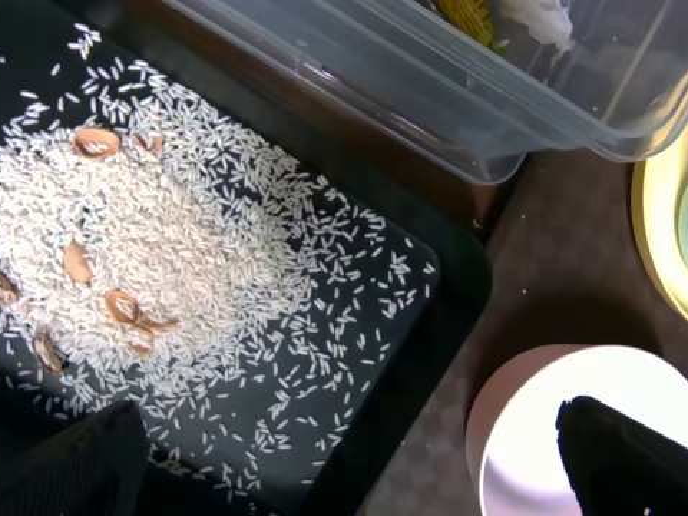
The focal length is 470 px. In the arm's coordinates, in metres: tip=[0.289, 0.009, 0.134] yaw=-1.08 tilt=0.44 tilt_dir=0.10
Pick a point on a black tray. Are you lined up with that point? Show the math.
Black tray: at (407, 381)
Where the gripper would land: (297, 311)
Offset right in the image ≈ 0.055 m
Offset up in the image ≈ -0.035 m
Image right, in the arm's axes = (cos(yaw), sin(yaw)) = (cos(-1.08), sin(-1.08)) = (0.471, -0.882)
Image up, in the arm's axes = (-sin(yaw), cos(yaw)) = (0.882, 0.471)
Move = offset right * image right + offset up * image up = 0.055 * (0.471, -0.882) + (-0.035) * (0.882, 0.471) = (-0.005, -0.065) m
Target = tip + move = (0.289, 0.009) + (-0.005, -0.065) = (0.284, -0.056) m
Length of the move = sqrt((-0.005)^2 + (-0.065)^2) = 0.065 m
Lined up (within 0.02 m)? 0.065 >= 0.02, so no
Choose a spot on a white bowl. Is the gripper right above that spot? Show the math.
White bowl: at (614, 373)
Where the gripper would land: (297, 311)
Offset right in the image ≈ 0.162 m
Offset up in the image ≈ -0.031 m
Image right, in the arm's axes = (cos(yaw), sin(yaw)) = (cos(-1.08), sin(-1.08)) = (0.471, -0.882)
Image up, in the arm's axes = (-sin(yaw), cos(yaw)) = (0.882, 0.471)
Move = offset right * image right + offset up * image up = 0.162 * (0.471, -0.882) + (-0.031) * (0.882, 0.471) = (0.049, -0.157) m
Target = tip + move = (0.289, 0.009) + (0.049, -0.157) = (0.338, -0.148) m
Length of the move = sqrt(0.049^2 + (-0.157)^2) = 0.164 m
Lined up (within 0.02 m)? 0.164 >= 0.02, so no
